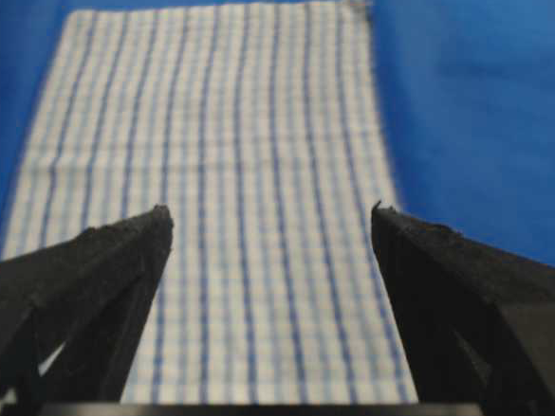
Could you figure out which of the spot at pixel (232, 207) and the spot at pixel (194, 48) is farther away? Answer in a sentence.
Comparing how far the spot at pixel (232, 207) and the spot at pixel (194, 48) are from the camera, the farther is the spot at pixel (194, 48).
Range to the spot at pixel (553, 122)? A rough figure will do. Answer in a sentence.
The spot at pixel (553, 122) lies at roughly 447 mm from the camera.
How far does the towel located at (246, 164) lie from the point of view of this shot? A rough figure will do. Answer in a sentence.
The camera depth at the towel located at (246, 164) is 424 mm.
Q: distance between the towel located at (246, 164) and the spot at pixel (232, 207)? A rough figure will do. Answer in a sentence.
distance from the towel located at (246, 164) to the spot at pixel (232, 207) is roughly 37 mm
